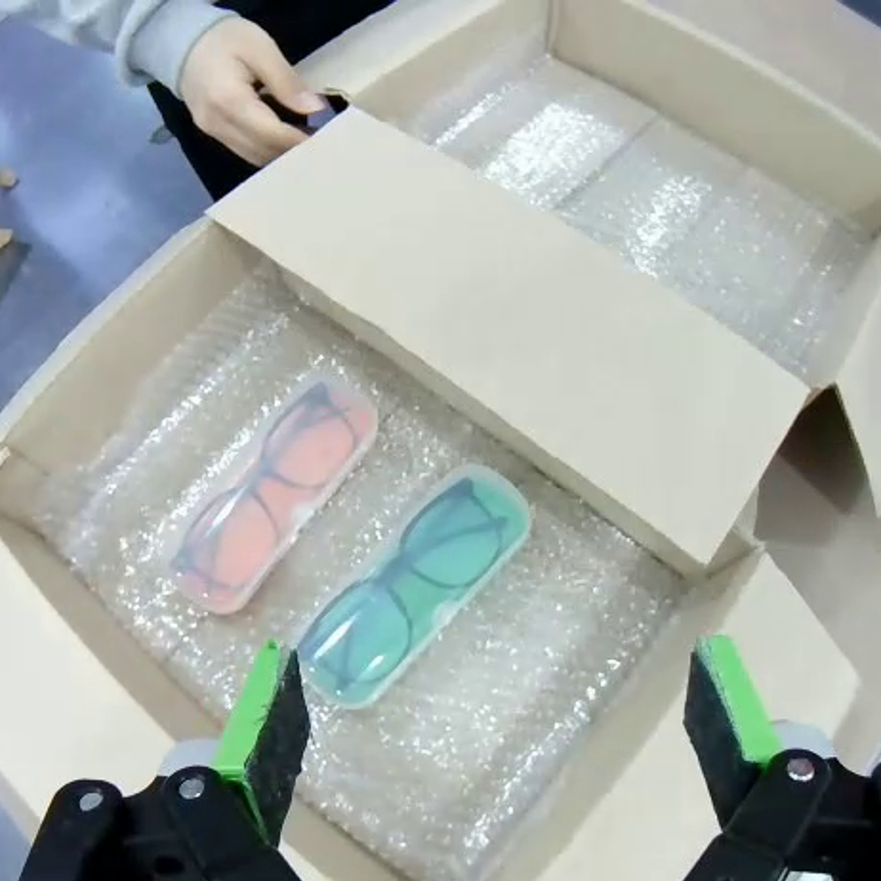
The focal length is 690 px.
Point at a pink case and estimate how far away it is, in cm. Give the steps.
Pixel: (273, 492)
Endpoints: (190, 597), (354, 391)
Size in the image = √((354 - 190)² + (597 - 391)²) = 263 px
Real size ≈ 17.2 cm
Depth = focal length · real size / size in the image = 690 · 17.2 / 263 = 45.1 cm
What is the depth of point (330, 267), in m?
0.364
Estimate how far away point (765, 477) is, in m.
0.440
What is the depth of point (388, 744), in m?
0.382
